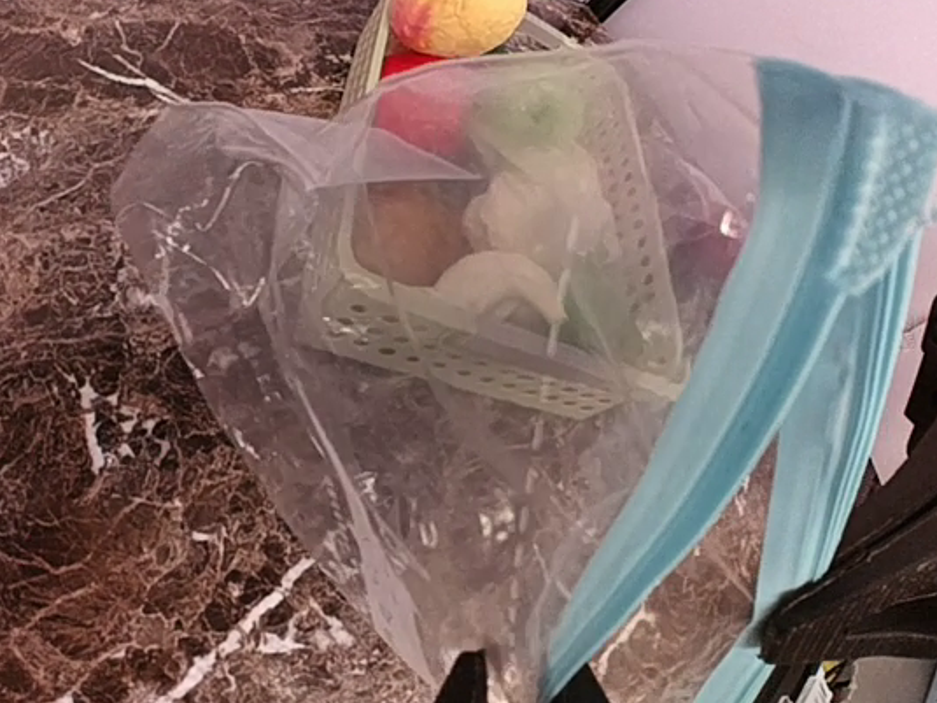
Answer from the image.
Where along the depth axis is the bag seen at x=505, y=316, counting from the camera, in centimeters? 29.9 cm.
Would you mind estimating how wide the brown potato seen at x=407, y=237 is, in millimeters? 58 mm.
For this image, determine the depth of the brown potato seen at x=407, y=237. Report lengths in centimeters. 30.4 cm.
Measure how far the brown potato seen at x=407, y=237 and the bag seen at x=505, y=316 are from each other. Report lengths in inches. 2.6 in.
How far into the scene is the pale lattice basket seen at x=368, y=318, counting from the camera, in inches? 11.5 in.
